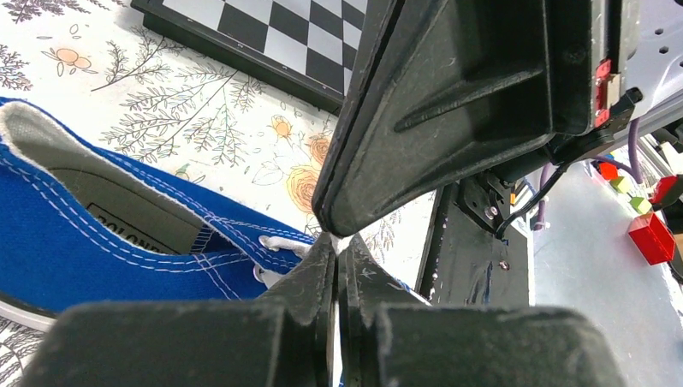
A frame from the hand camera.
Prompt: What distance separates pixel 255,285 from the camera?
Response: 15.1 centimetres

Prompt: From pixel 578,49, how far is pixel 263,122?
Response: 21.0 centimetres

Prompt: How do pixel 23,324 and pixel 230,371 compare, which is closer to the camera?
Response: Pixel 230,371

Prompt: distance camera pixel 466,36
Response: 10.8 centimetres

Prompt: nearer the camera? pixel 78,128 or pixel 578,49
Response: Pixel 578,49

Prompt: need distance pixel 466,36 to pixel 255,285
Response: 11.9 centimetres

